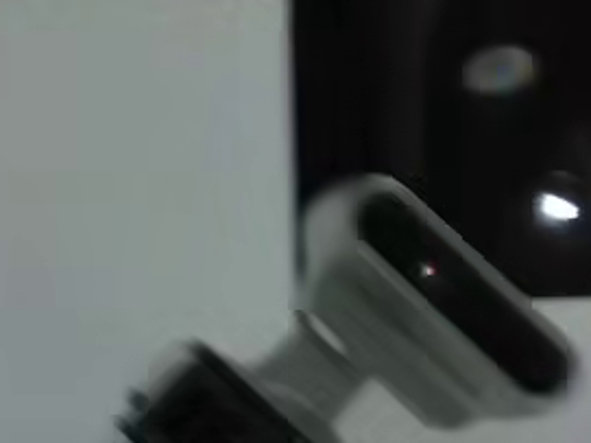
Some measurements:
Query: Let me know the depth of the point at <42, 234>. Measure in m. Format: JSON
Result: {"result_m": 0.91}
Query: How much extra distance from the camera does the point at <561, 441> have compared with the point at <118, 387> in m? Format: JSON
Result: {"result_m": 0.52}
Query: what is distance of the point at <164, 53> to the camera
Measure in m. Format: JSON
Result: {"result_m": 1.00}
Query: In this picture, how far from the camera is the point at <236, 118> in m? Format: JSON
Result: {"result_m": 0.98}
